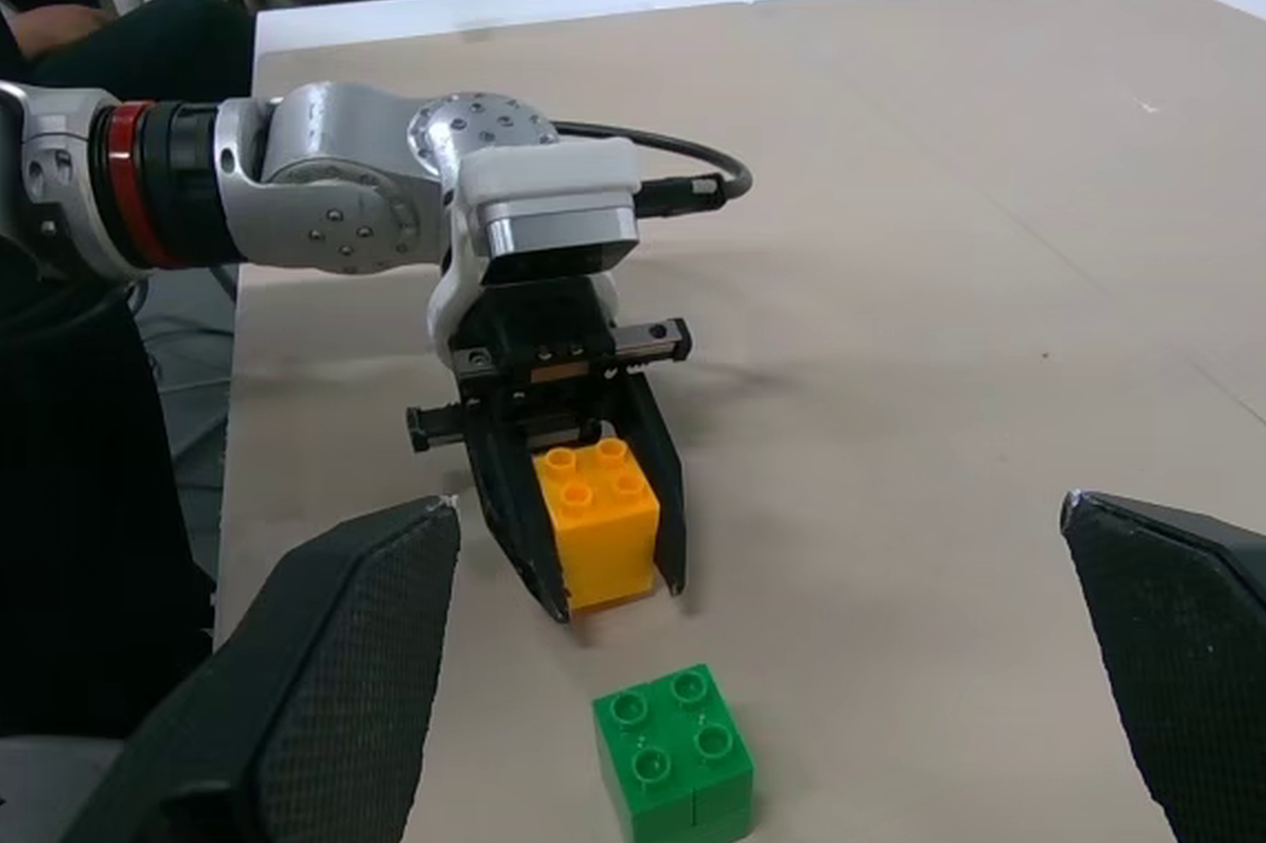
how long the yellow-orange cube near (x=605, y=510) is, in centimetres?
~4.8 cm
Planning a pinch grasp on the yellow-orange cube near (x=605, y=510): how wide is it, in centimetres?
~3.0 cm
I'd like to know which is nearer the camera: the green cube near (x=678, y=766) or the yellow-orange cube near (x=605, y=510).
The green cube
